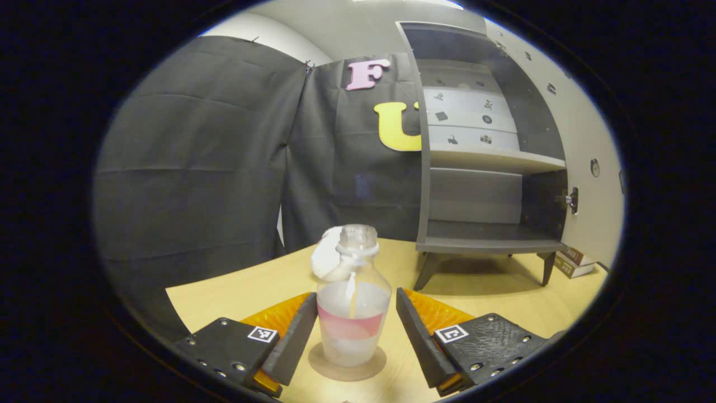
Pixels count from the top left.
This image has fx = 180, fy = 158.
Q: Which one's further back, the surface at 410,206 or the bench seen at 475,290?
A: surface at 410,206
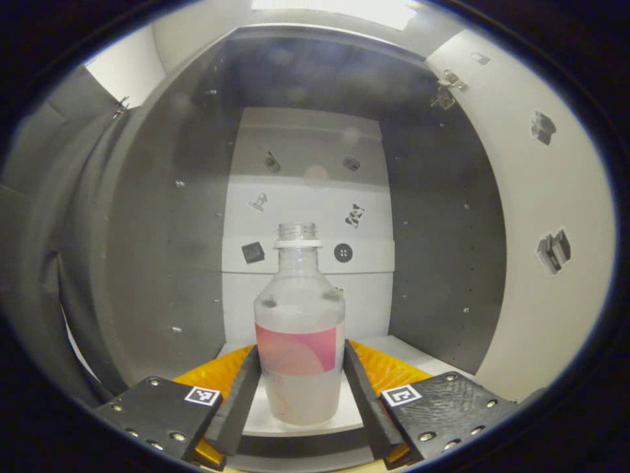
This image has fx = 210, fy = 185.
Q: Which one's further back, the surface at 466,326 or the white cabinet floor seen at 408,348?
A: white cabinet floor seen at 408,348
